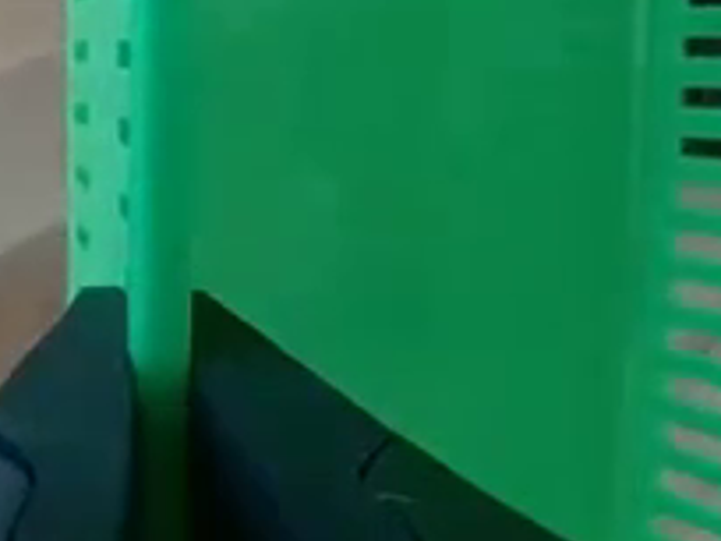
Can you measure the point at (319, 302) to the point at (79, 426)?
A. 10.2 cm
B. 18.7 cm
A
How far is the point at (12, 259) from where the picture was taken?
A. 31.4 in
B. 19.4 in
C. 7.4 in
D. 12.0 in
D
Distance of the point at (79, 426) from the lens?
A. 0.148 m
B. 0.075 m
B
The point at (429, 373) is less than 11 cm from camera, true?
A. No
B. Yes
A
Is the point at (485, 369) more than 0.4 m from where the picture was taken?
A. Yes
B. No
B
